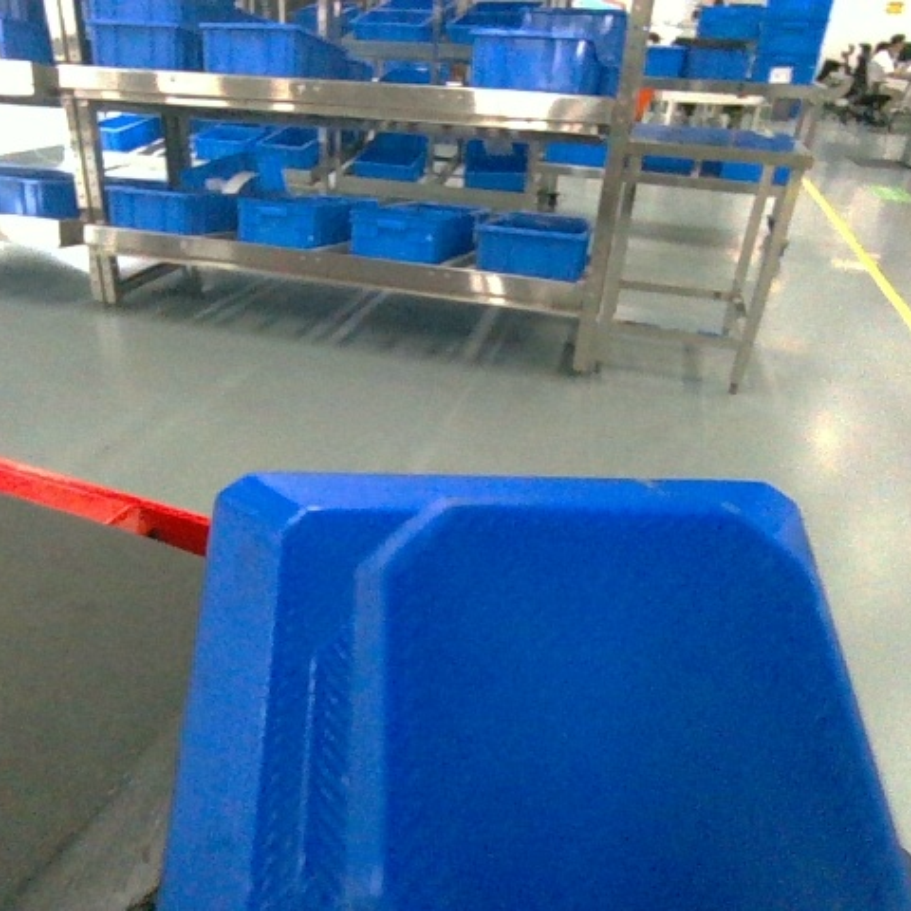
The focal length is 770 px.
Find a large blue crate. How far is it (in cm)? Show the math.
Pixel: (532, 61)
Endpoints: (474, 56), (599, 65)
Apparent size = √((599 - 474)² + (65 - 56)²) = 125 px
Physical size ≈ 37.0 cm
Distance from the camera = focal length · physical size / apparent size = 770 · 37.0 / 125 = 227.9 cm
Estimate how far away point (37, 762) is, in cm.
33.7
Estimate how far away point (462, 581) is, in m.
0.07
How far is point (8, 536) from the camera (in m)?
0.48
